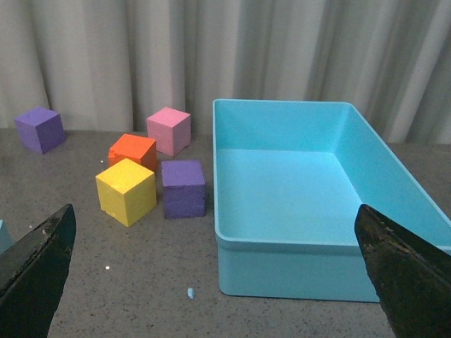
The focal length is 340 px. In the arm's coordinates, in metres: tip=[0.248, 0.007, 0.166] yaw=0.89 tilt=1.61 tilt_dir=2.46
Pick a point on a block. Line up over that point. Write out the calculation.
Block: pixel (125, 186)
Where the gripper would land: below the picture
Gap right in the picture ≈ -0.089 m
Gap up in the picture ≈ 0.293 m
Picture right, in the arm's axes = (cos(yaw), sin(yaw)) = (cos(0.89), sin(0.89)) = (0.629, 0.777)
Picture up, in the arm's axes = (-sin(yaw), cos(yaw)) = (-0.777, 0.629)
Move = gap right * picture right + gap up * picture up = -0.089 * (0.629, 0.777) + 0.293 * (-0.777, 0.629) = (-0.284, 0.115) m
New position = tip + move = (0.248, 0.007) + (-0.284, 0.115) = (-0.036, 0.122) m
Length of the move = sqrt((-0.284)^2 + 0.115^2) = 0.306 m
Lined up already (within 0.02 m)? 0.306 >= 0.02, so no
